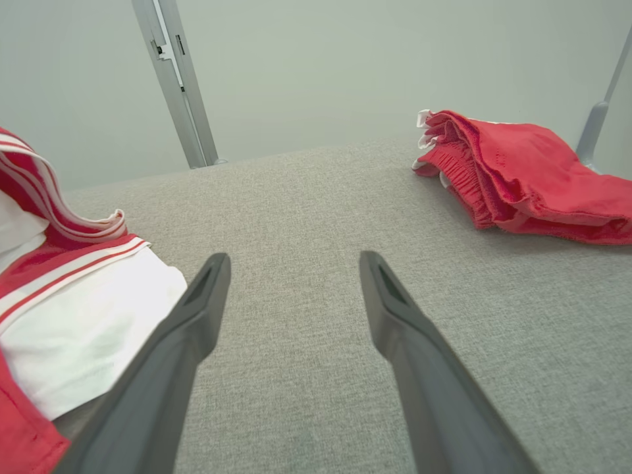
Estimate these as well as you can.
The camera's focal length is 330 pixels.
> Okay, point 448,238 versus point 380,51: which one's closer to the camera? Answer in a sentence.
Point 448,238 is closer.
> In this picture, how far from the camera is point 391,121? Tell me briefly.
Roughly 774 mm from the viewpoint.
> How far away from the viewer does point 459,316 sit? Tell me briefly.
Close to 207 mm.
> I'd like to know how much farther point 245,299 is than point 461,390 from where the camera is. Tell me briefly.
Looks like 155 mm.
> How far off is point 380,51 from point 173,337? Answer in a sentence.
The distance is about 749 mm.
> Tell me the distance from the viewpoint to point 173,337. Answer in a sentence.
I'd say 74 mm.
